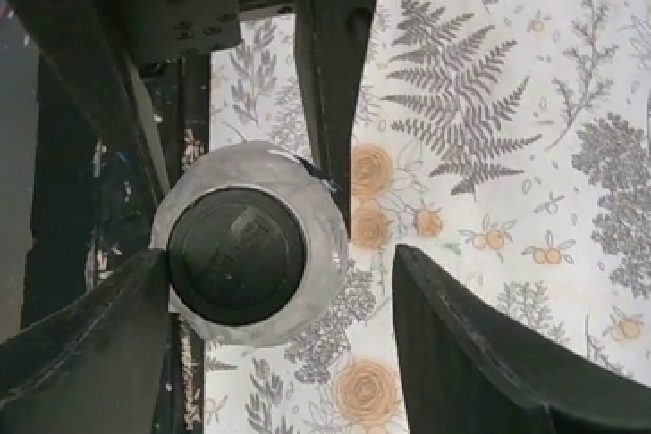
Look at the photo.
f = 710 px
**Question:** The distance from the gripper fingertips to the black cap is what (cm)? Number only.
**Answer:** 1.0

